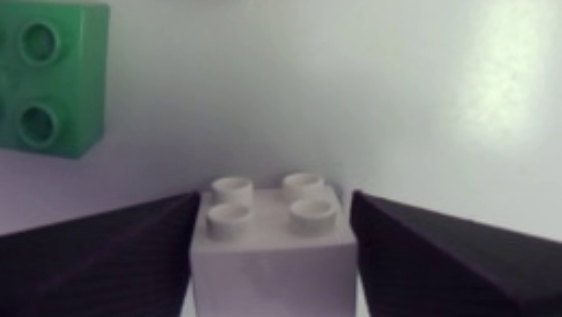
### From the camera, how far is the spot at (467, 150) in mm? Answer in JSON.
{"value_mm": 121}

### Find the depth of the white brick seen at (274, 250). (Unit: mm) Answer in JSON.
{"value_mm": 93}

### How far back from the lens is the spot at (246, 66) in mm? Answer in JSON.
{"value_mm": 110}

### The spot at (205, 242) or the spot at (413, 170), farther from camera? Answer in JSON.
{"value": "spot at (413, 170)"}

### What's the range from the camera to the spot at (508, 16) in mm? Answer in JSON.
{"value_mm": 111}

### The spot at (228, 281) to the spot at (413, 170), how far in mm? Answer in JSON.
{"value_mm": 55}

### What is the depth value of the spot at (189, 200) in mm? Answer in JSON.
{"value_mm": 102}

